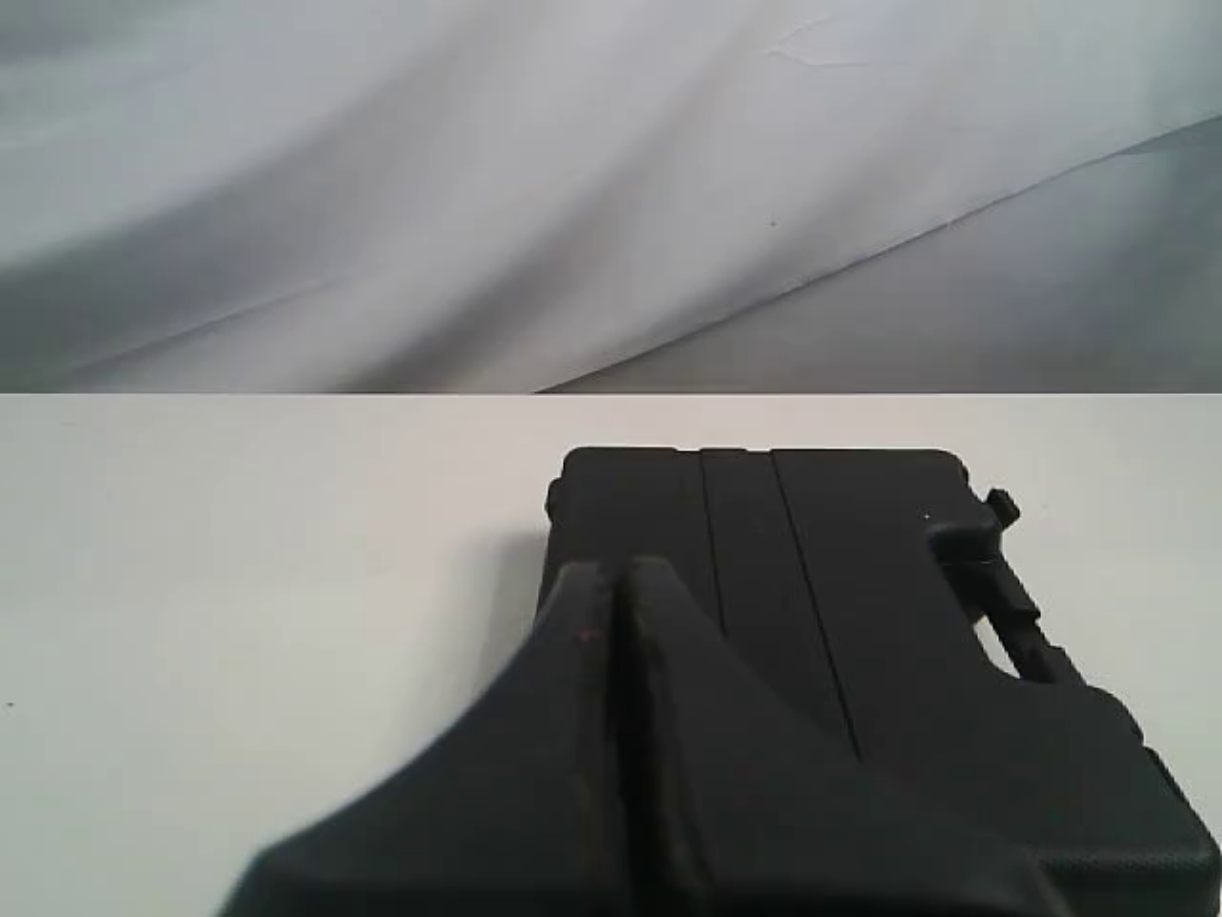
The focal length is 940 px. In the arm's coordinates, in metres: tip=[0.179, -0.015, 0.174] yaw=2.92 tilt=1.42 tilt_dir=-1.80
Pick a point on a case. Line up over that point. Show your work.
Case: at (842, 610)
Spot straight below the gripper: below the image
Gap right in the image ≈ 0.091 m
Gap up in the image ≈ 0.187 m
Image right, in the arm's axes = (cos(yaw), sin(yaw)) = (cos(2.92), sin(2.92)) = (-0.976, 0.220)
Image up, in the arm's axes = (-sin(yaw), cos(yaw)) = (-0.220, -0.976)
Move = gap right * image right + gap up * image up = 0.091 * (-0.976, 0.220) + 0.187 * (-0.220, -0.976) = (-0.130, -0.162) m
Goal = tip + move = (0.179, -0.015) + (-0.130, -0.162) = (0.049, -0.177) m
Distance to move = sqrt((-0.130)^2 + (-0.162)^2) = 0.208 m
Lined up to begin with (within 0.02 m)? 0.208 >= 0.02, so no
